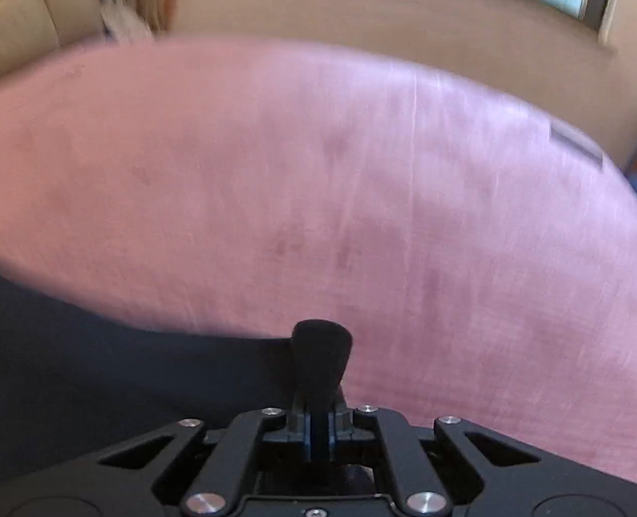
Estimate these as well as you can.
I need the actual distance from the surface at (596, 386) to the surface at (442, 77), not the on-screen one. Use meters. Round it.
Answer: Around 0.93 m.
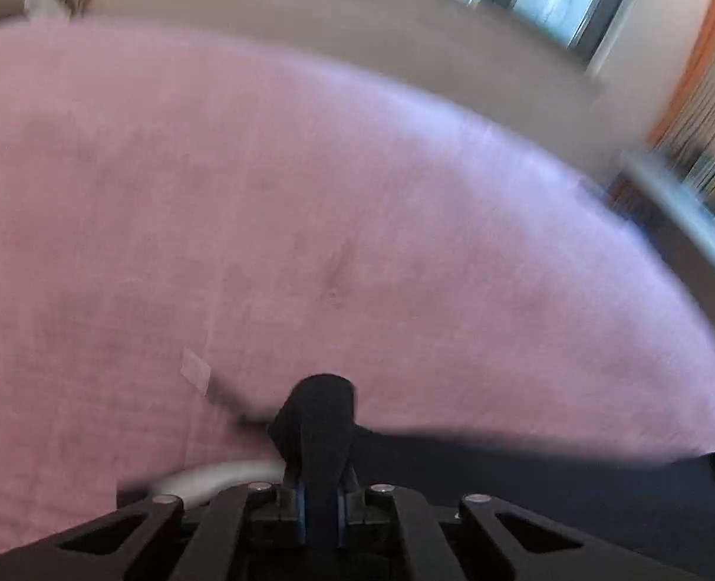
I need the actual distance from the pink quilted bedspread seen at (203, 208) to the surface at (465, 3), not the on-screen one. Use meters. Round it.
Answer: Around 1.70 m.
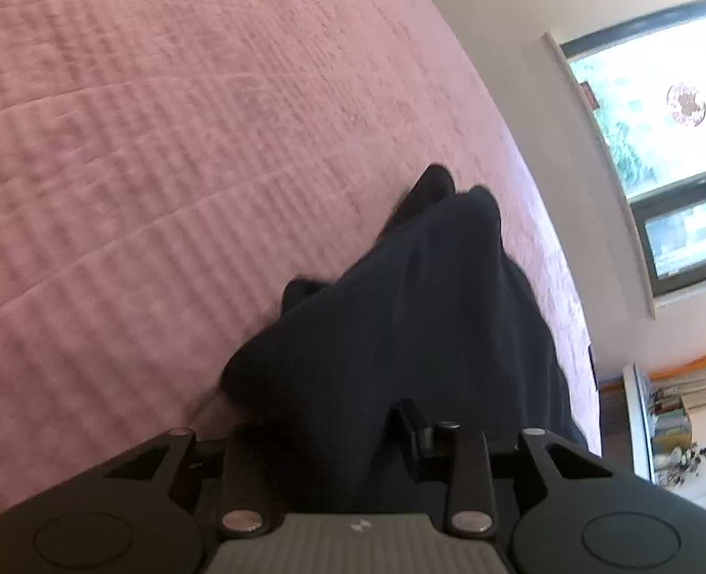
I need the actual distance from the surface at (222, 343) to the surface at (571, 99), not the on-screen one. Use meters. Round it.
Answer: Around 2.05 m.
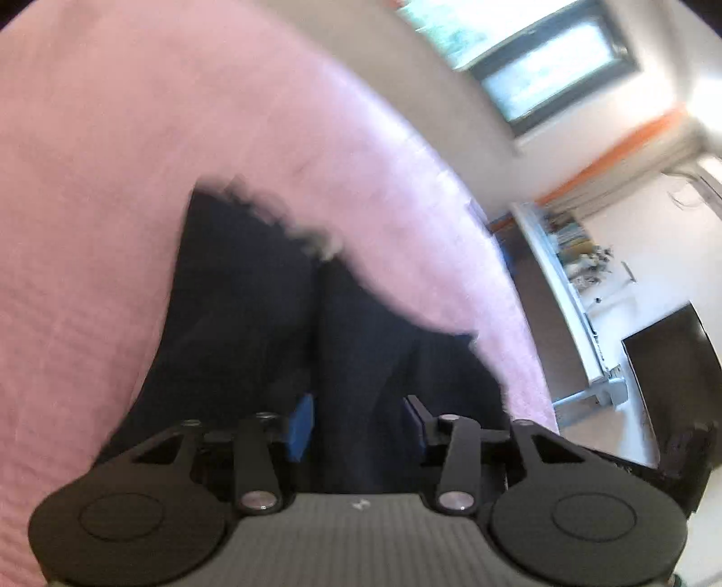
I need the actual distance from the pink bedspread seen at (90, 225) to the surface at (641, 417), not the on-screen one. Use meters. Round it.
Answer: Around 2.35 m.
